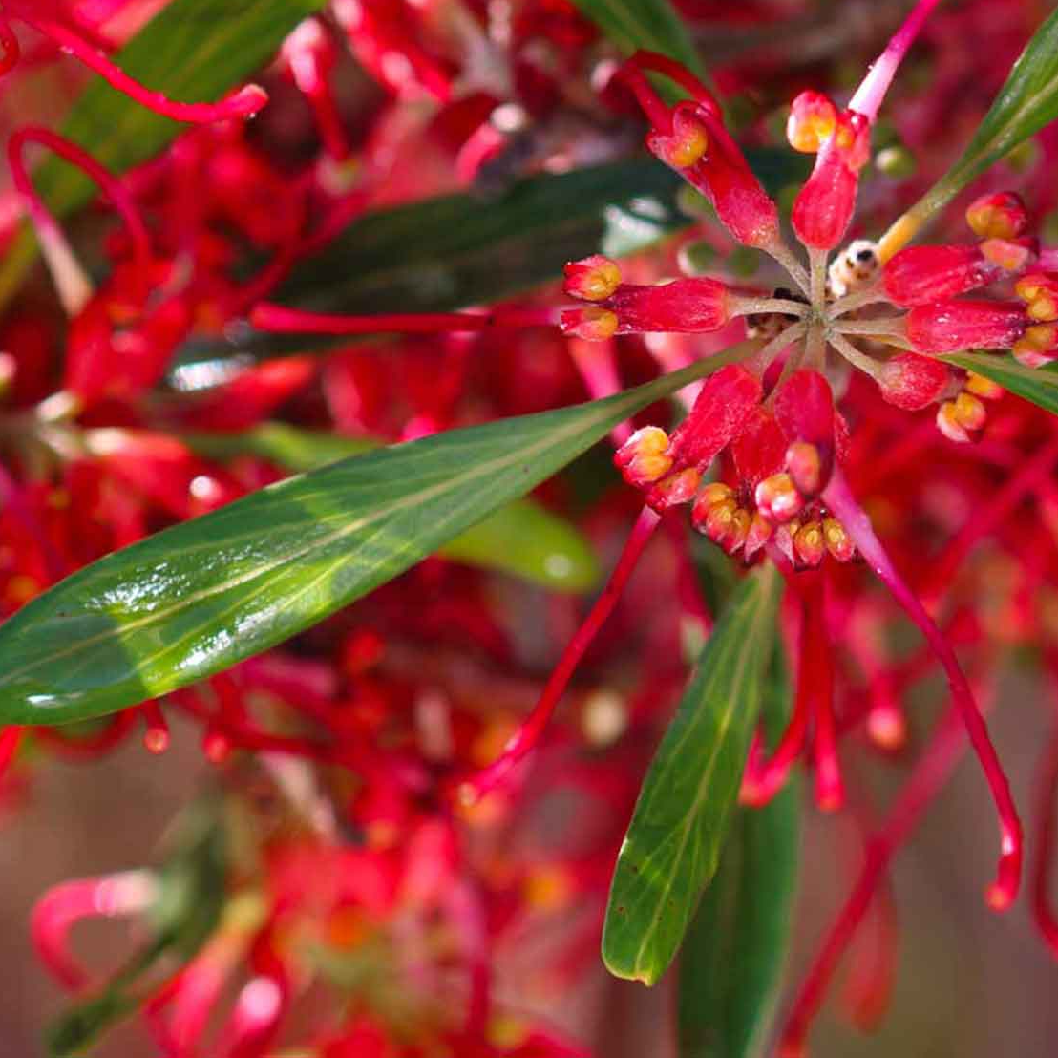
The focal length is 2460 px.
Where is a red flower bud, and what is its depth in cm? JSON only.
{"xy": [829, 167], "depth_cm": 16.4}
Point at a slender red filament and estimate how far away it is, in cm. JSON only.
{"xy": [956, 688], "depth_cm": 17.2}
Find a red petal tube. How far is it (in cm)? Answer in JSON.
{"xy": [963, 326], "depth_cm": 16.3}
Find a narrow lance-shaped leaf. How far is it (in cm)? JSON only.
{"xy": [266, 564], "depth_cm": 16.7}
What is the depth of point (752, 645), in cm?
18.2
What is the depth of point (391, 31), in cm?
21.4
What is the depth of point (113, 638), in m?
0.164
